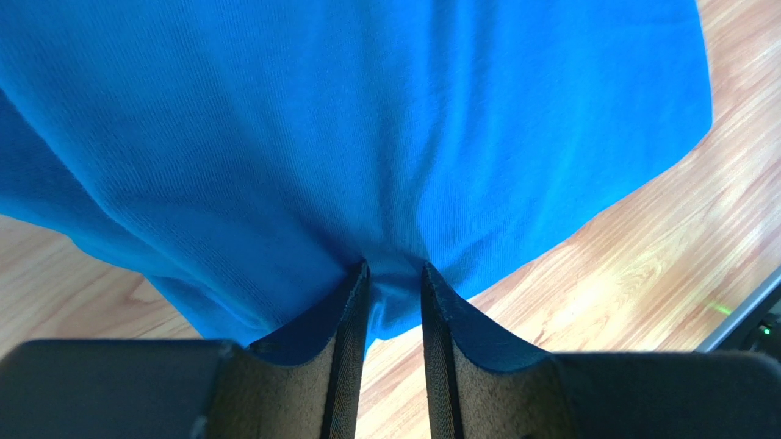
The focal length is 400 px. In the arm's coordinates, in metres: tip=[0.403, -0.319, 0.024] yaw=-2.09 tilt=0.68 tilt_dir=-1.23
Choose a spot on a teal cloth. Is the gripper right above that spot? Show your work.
Teal cloth: pixel (367, 119)
Going straight down, the gripper lands at: (387, 267)
Offset right in the picture ≈ -0.006 m
Offset up in the picture ≈ 0.055 m
Picture right, in the arm's axes = (cos(yaw), sin(yaw)) = (cos(-2.09), sin(-2.09)) = (-0.496, -0.868)
Picture up, in the arm's axes = (-sin(yaw), cos(yaw)) = (0.868, -0.496)
Move = offset right · picture right + offset up · picture up = -0.006 · (-0.496, -0.868) + 0.055 · (0.868, -0.496) = (0.051, -0.022) m
New position = tip + move = (0.403, -0.319) + (0.051, -0.022) = (0.454, -0.341) m
Length of the move = √(0.051² + (-0.022)²) = 0.056 m
Lined up (within 0.02 m)? 0.056 ≥ 0.02, so no
